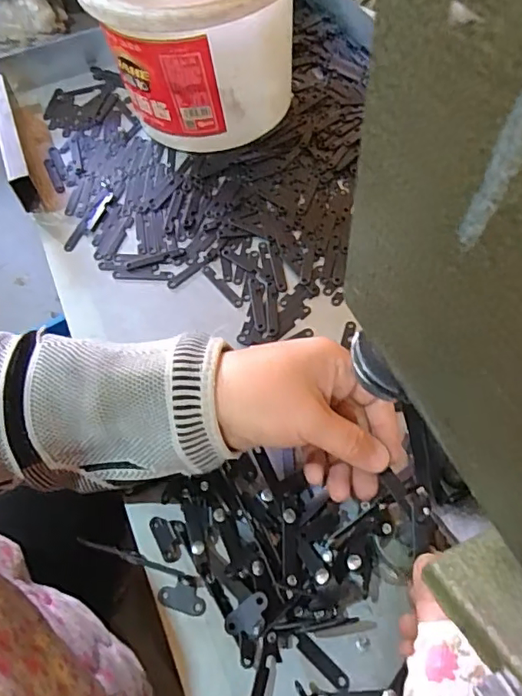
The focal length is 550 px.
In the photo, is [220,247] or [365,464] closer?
[365,464]

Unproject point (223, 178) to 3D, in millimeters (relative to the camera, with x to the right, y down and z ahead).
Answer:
(-36, -161, 514)

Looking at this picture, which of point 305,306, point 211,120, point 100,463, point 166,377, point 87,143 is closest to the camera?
point 166,377

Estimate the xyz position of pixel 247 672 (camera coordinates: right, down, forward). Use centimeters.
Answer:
(-0.7, 18.0, 30.9)

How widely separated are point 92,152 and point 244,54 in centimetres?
18.7

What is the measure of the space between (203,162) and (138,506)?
0.331 metres

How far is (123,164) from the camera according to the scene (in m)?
0.533

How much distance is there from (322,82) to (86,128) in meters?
0.252

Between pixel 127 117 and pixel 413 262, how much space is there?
21.24 inches

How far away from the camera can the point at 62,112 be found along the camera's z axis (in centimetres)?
58.5

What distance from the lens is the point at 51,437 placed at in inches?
12.24

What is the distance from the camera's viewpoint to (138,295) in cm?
45.0

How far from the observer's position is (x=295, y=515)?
34.2 cm

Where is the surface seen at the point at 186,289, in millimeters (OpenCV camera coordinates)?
(-62, -48, 452)

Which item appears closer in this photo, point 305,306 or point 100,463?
point 100,463

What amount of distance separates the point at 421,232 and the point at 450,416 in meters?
0.043

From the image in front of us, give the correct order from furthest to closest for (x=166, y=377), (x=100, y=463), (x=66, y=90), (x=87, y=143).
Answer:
(x=66, y=90), (x=87, y=143), (x=100, y=463), (x=166, y=377)

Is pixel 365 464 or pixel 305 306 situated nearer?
pixel 365 464

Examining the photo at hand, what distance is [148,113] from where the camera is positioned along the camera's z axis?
0.517 meters

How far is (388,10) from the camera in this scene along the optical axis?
3.16 inches

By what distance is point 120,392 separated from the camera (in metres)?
0.300

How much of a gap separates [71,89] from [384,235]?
609mm

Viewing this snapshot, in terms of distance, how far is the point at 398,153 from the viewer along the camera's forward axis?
0.095 metres
